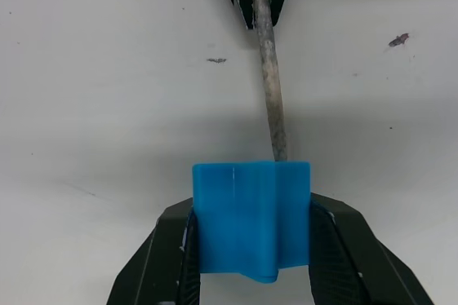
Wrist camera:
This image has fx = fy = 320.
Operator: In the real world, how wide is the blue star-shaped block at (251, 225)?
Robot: 29 millimetres
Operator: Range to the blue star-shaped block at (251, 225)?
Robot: 78 millimetres
